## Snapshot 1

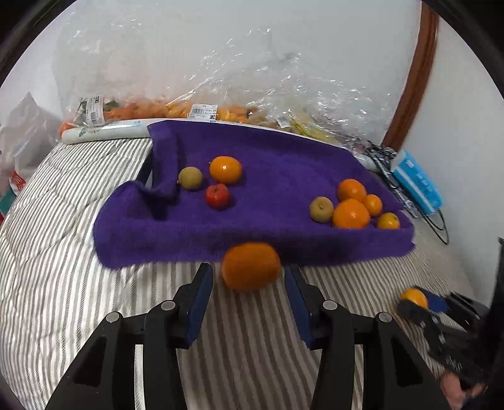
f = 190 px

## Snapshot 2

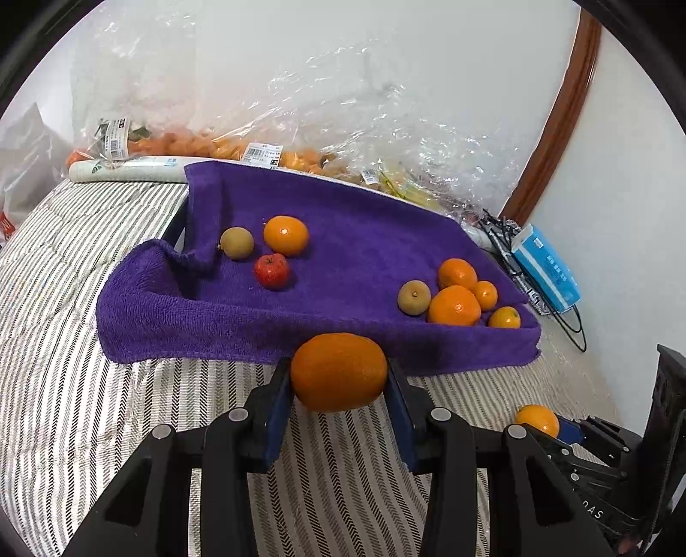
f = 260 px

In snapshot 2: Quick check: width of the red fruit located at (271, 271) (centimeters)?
2.4 cm
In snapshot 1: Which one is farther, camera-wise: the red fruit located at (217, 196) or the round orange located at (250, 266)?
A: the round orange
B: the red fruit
B: the red fruit
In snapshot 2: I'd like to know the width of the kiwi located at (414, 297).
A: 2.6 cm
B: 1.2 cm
A: 2.6 cm
